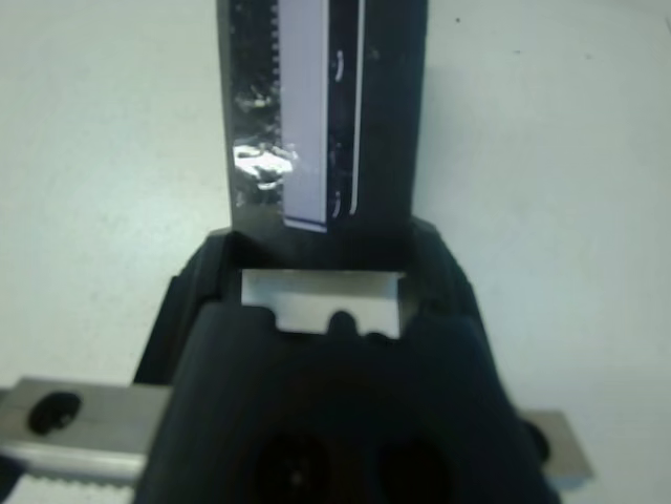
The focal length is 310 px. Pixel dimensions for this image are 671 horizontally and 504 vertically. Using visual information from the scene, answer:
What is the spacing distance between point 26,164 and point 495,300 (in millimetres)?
203

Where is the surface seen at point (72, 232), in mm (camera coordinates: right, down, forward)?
(-100, -9, 126)

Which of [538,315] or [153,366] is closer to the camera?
[153,366]

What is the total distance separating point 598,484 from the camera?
10.4cm

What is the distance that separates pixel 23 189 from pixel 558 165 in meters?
0.23

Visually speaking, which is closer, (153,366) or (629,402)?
(153,366)

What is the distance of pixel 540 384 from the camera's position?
111 mm

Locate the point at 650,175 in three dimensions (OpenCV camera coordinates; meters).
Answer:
(0.142, -0.033, 0.127)

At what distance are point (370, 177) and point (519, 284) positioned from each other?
0.08 meters

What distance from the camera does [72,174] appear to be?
0.430ft

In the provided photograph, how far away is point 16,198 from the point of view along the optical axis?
0.426 feet

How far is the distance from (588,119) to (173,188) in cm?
18.1

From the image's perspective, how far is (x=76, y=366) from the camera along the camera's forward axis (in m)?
0.12

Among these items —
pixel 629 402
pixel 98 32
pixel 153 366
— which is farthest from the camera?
pixel 98 32

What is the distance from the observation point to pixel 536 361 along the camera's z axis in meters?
0.11

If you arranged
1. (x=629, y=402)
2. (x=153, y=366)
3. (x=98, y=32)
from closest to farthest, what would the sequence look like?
1. (x=153, y=366)
2. (x=629, y=402)
3. (x=98, y=32)

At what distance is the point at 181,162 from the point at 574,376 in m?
0.17

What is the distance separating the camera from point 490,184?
0.13 metres

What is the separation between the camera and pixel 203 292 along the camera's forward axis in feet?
0.25

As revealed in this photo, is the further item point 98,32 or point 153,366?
point 98,32

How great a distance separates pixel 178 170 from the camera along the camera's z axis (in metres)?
0.13

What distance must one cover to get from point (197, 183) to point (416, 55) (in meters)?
0.09

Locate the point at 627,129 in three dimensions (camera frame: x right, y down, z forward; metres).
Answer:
(0.137, -0.054, 0.132)
